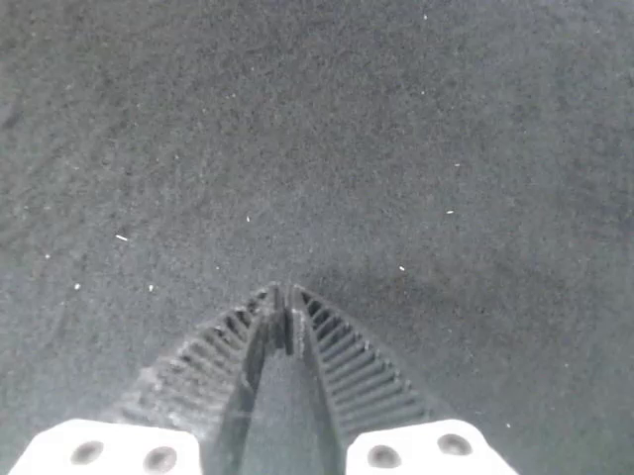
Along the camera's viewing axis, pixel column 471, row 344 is 15.7 centimetres out.
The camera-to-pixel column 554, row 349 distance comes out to 15.6 centimetres.
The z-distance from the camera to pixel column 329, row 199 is 15.9 centimetres.
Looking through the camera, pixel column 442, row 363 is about 15.7 centimetres away.
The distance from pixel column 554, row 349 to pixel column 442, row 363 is 3.9 centimetres.
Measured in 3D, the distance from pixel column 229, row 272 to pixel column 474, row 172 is 9.3 centimetres.
